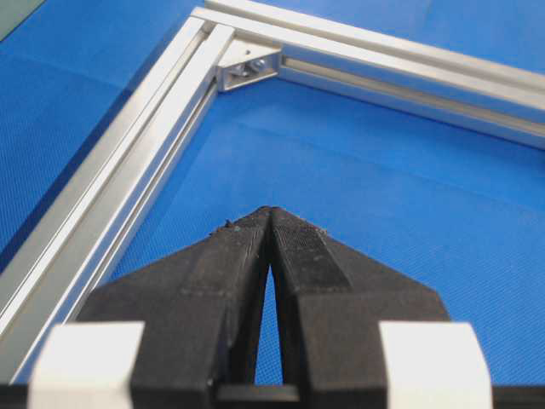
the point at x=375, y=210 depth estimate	0.27 meters
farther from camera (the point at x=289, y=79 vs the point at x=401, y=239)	the point at x=289, y=79
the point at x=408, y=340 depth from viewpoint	0.07 meters
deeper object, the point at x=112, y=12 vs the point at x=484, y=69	the point at x=112, y=12
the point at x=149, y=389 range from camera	0.06 meters
